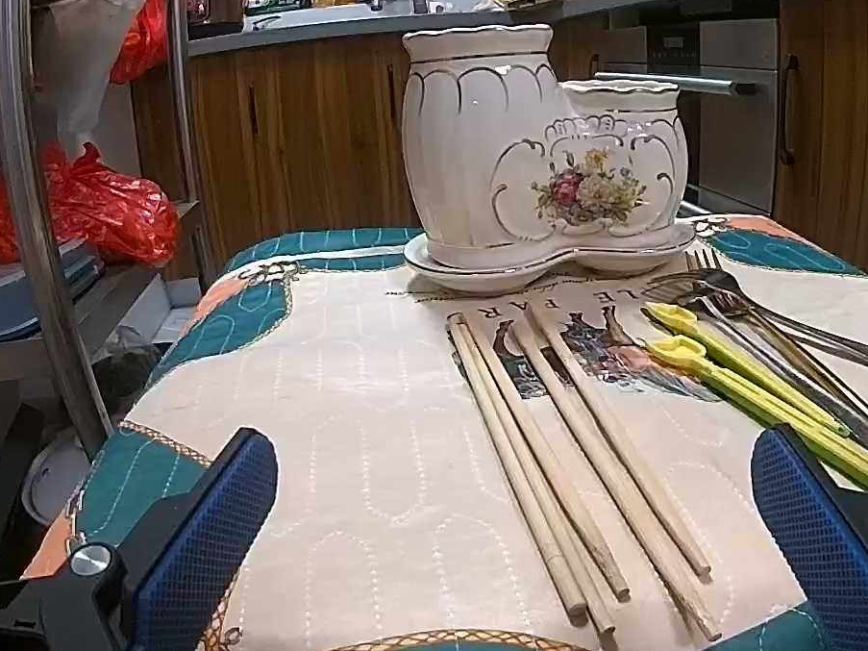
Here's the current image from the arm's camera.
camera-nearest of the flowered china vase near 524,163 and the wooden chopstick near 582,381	The wooden chopstick.
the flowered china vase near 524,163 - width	162 mm.
